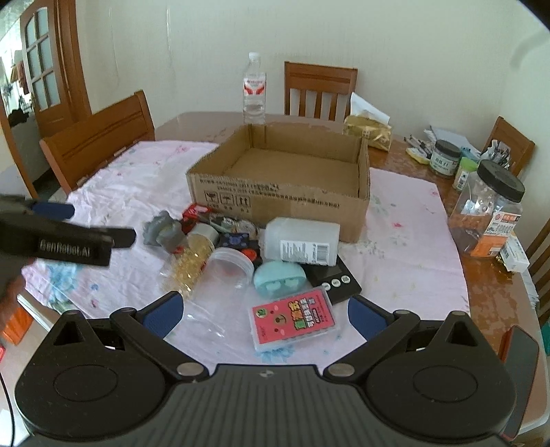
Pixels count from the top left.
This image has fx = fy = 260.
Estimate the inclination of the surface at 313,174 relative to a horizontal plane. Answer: 3 degrees
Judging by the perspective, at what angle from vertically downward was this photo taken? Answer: 49 degrees
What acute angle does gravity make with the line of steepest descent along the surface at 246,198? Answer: 0 degrees
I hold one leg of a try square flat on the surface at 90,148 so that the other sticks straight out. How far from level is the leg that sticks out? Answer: 12 degrees
